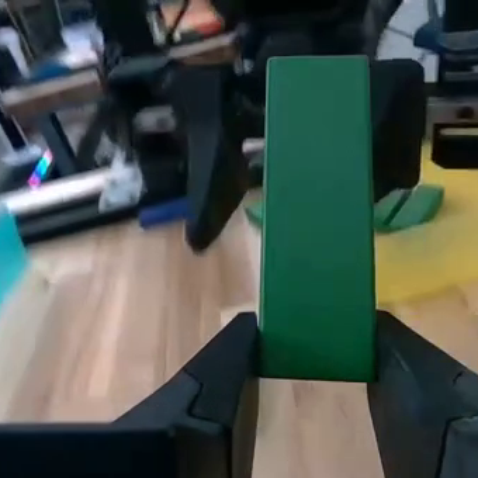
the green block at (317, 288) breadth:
2.2 cm
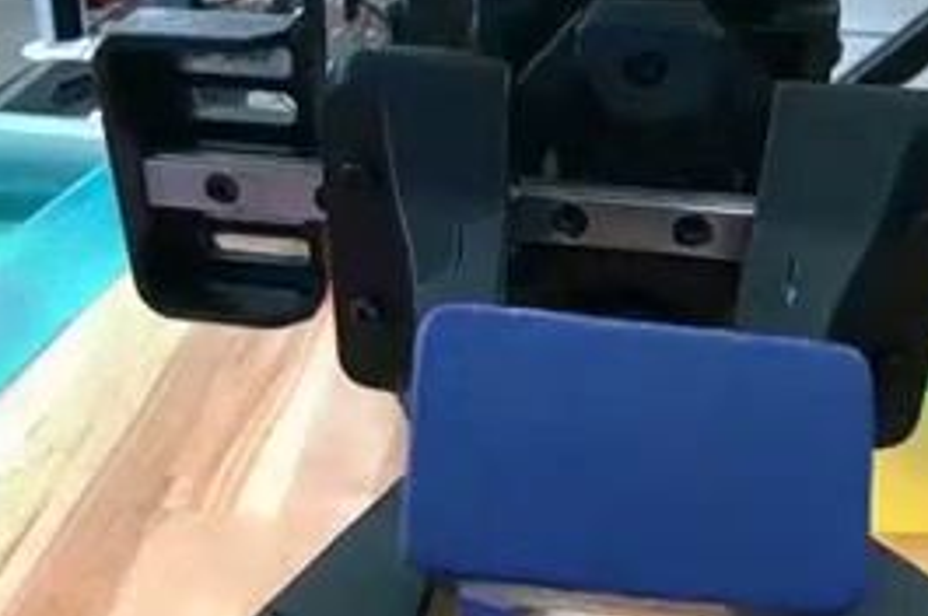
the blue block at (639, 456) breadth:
1.7 cm
